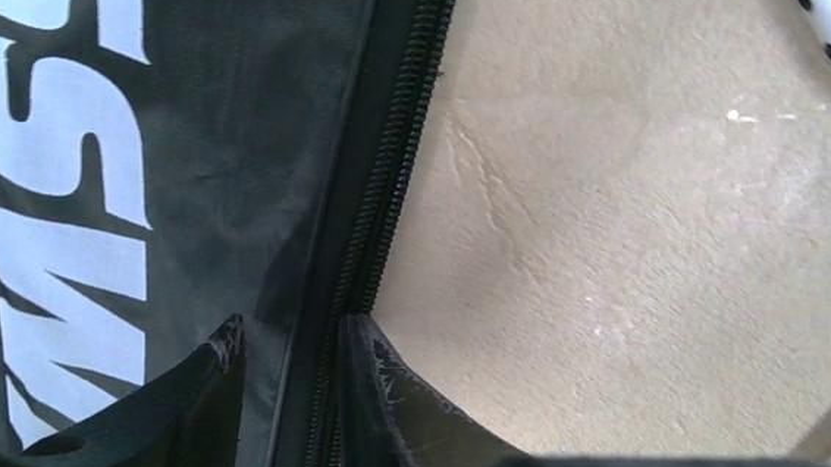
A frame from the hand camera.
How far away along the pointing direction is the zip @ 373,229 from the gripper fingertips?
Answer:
13 millimetres.
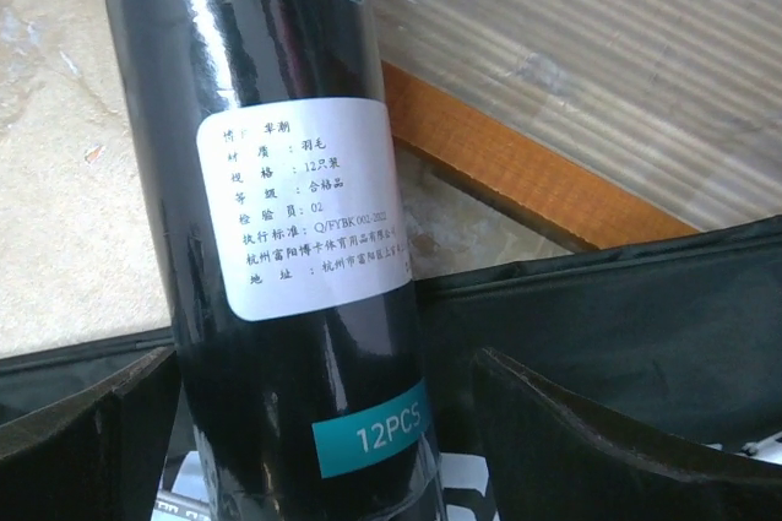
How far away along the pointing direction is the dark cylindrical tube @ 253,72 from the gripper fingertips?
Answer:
24 millimetres.
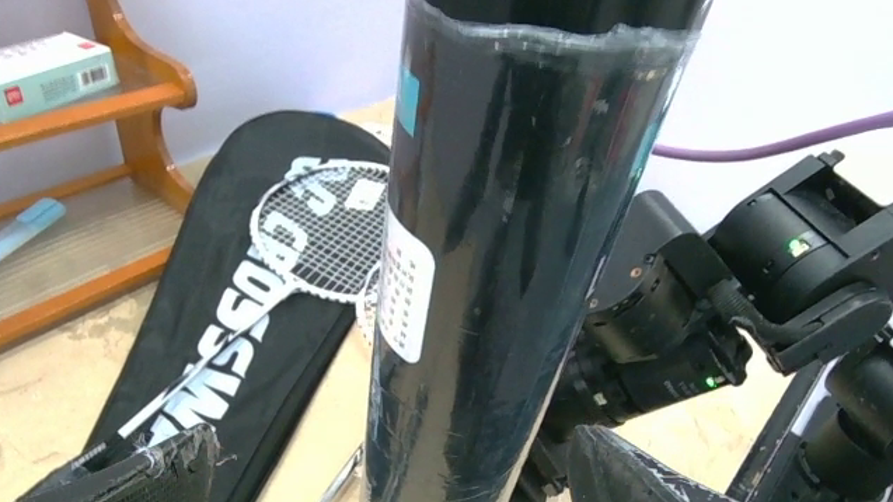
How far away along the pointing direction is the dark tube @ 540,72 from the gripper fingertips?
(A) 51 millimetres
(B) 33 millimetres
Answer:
(B) 33 millimetres
